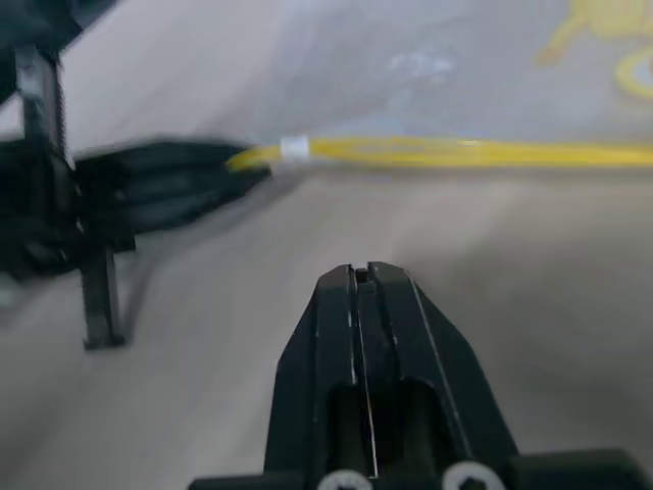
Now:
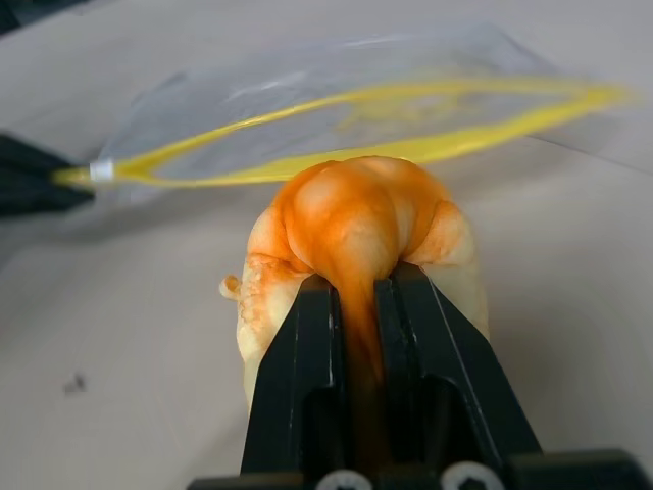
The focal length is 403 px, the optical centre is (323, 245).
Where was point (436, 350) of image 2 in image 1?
on the gripper
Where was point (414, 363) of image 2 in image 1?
on the gripper
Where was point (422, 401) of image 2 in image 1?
on the gripper
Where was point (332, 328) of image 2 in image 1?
on the gripper
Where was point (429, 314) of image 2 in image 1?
on the gripper
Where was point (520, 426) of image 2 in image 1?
on the gripper
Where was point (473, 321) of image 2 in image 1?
on the gripper
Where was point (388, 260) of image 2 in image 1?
moved
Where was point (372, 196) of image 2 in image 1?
out of view
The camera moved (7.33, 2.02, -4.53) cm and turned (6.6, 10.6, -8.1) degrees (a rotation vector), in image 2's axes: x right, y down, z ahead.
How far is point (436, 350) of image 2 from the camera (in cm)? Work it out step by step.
Same point in image 1: it moves with the camera, so can't triangulate
Estimated depth ≈ 6.2 cm
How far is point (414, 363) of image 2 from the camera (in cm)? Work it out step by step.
Same point in image 1: it moves with the camera, so can't triangulate
Estimated depth ≈ 6.2 cm
